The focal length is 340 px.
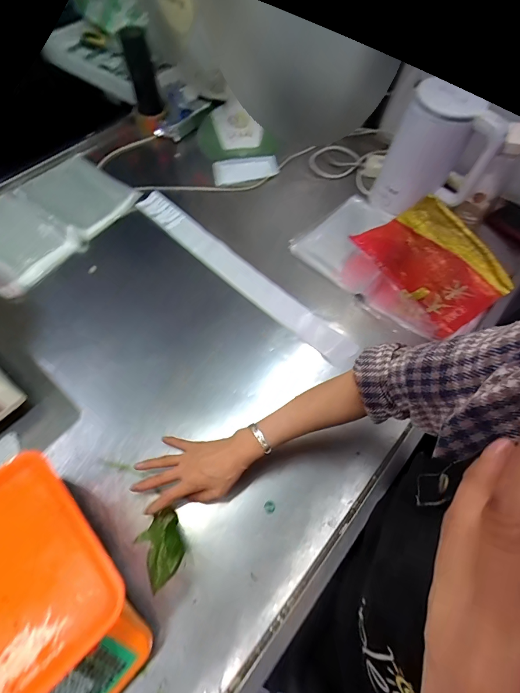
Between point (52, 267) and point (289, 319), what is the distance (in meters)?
0.493

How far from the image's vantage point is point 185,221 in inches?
29.23

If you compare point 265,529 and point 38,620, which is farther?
point 265,529

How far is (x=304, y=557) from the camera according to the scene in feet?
1.553

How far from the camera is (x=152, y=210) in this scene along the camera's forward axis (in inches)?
29.94

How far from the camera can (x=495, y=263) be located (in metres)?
0.677

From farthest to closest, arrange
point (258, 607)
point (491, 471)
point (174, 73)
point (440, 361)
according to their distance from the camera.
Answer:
point (174, 73), point (258, 607), point (440, 361), point (491, 471)

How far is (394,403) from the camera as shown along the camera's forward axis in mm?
405

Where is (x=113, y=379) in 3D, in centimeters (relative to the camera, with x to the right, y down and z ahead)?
(-26.0, 5.8, 60.3)

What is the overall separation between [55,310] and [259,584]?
0.597 meters

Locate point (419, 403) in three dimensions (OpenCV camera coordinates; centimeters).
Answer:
(17.0, 6.1, 36.1)

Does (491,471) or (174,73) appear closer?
(491,471)

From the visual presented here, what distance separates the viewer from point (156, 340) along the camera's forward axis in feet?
2.035

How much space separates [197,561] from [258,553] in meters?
0.086

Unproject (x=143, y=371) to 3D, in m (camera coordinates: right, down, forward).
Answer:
(-0.207, 0.045, 0.604)

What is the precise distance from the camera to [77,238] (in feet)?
2.337

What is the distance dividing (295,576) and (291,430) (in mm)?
199

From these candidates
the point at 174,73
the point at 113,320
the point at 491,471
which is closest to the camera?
the point at 491,471

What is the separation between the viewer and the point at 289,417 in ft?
1.550

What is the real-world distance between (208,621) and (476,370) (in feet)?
1.461

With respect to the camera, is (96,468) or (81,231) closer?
(96,468)

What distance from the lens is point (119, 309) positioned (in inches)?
26.80

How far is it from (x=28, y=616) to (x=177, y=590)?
16.9 cm
